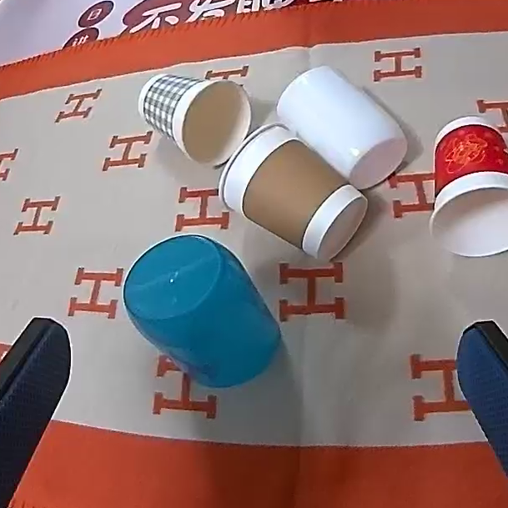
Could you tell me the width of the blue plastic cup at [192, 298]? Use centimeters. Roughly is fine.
6cm
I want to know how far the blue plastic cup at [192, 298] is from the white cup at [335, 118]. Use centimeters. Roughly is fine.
18cm
